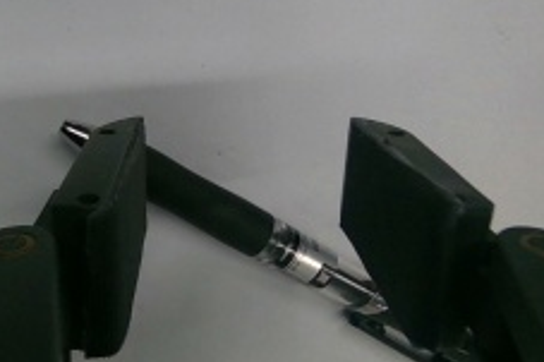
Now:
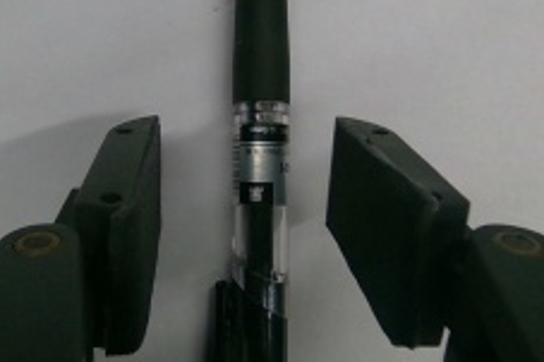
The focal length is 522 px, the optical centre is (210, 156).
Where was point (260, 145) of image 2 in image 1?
moved
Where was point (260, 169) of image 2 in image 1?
moved
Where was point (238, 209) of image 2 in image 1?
moved
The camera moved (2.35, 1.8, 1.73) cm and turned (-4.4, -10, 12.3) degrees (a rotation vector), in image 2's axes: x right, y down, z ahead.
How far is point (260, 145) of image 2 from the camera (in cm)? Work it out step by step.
Match in image 1: it moved, so can't triangulate
Depth by eye ≈ 9.8 cm
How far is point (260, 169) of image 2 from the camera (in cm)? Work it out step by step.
Match in image 1: it moved, so can't triangulate
Depth by eye ≈ 9.7 cm
